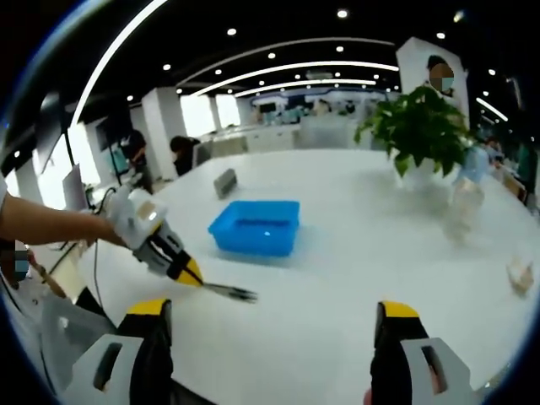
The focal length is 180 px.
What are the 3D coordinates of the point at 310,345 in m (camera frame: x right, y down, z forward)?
(0.047, 0.163, 0.179)

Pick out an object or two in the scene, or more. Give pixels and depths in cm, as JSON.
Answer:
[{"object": "tweezers", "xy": [227, 291], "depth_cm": 27.3}]

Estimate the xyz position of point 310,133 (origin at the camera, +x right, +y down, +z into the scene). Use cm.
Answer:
(34.3, -74.5, 148.6)

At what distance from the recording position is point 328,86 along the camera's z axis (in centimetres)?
448.9

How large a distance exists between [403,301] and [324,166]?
2.035 feet

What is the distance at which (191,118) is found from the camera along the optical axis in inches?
179.62

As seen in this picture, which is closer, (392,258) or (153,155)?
(392,258)

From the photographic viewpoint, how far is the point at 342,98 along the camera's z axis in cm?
452.2

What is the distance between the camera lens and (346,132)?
4.490 ft

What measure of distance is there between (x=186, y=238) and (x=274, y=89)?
6239 millimetres

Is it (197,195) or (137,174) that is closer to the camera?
(197,195)

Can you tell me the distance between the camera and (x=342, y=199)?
1.537 feet

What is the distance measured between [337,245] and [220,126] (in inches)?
246.01

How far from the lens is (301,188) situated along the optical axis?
1.852 feet

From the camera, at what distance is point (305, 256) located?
1.045 feet

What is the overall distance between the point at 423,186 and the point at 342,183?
0.319 metres

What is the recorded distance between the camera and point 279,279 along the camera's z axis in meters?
0.282

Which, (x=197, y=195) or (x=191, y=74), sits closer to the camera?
(x=197, y=195)
